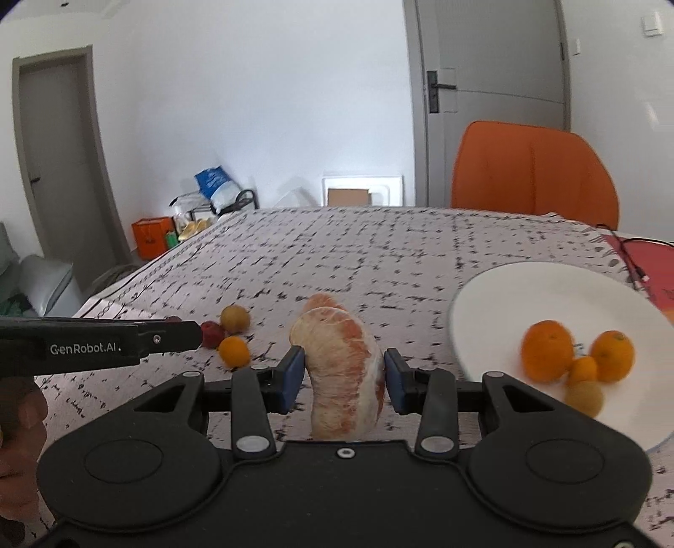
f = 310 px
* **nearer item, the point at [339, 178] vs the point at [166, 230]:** The point at [339, 178]
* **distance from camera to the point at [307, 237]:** 45 cm
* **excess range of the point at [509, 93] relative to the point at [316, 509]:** 122 cm
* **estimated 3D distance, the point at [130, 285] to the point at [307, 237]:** 27 cm
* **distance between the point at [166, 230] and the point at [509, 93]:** 244 cm
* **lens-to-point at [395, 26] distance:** 124 cm
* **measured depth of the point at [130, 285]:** 37 cm
